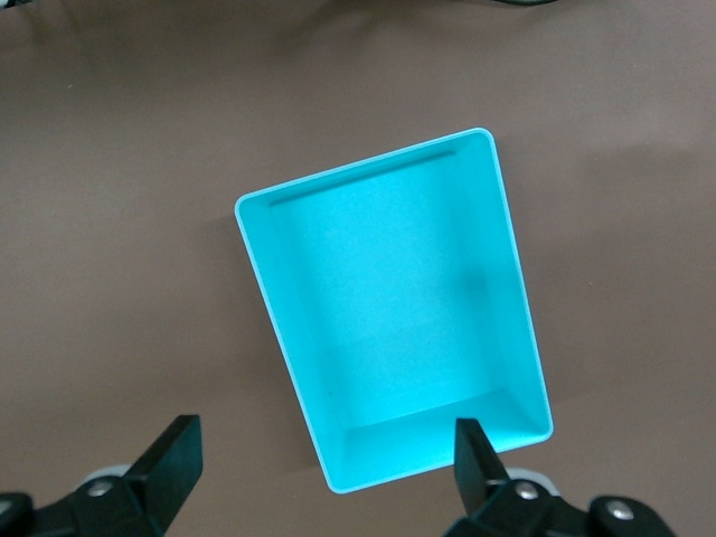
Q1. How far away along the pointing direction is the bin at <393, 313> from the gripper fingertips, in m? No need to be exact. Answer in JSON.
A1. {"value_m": 0.35}

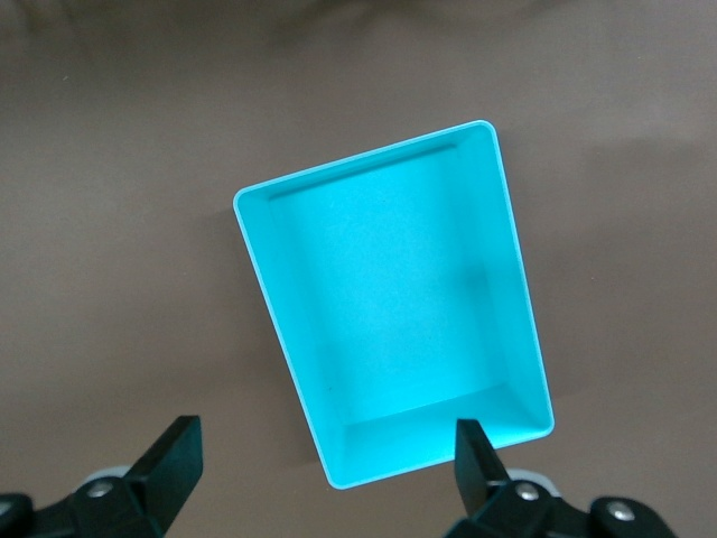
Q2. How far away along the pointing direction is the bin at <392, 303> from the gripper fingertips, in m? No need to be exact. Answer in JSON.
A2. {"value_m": 0.34}

